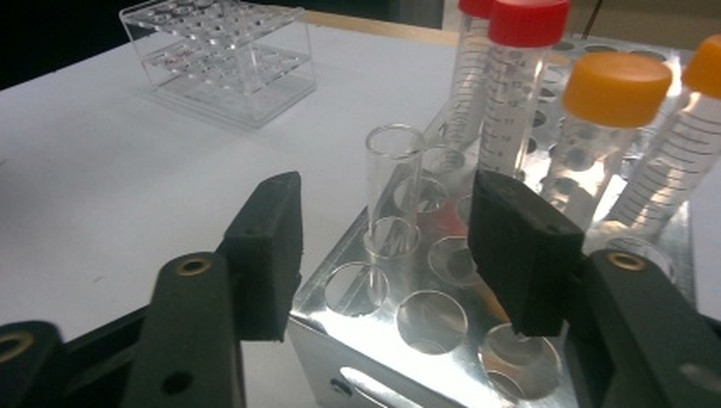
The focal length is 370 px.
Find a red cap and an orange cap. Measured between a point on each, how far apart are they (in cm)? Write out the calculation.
Red cap: pixel (526, 26), depth ~ 10.1 cm
Orange cap: pixel (616, 89), depth ~ 8.2 cm
Difference across the image ~ 2.6 cm
Depth difference = 10.1 - 8.2 = 1.9 cm
Distance = sqrt(difference across the image**2 + depth difference**2) = sqrt(2.6**2 + 1.9**2) = 3.2 cm
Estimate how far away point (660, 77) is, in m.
0.082
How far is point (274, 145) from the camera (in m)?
0.296
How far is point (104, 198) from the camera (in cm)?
25.9
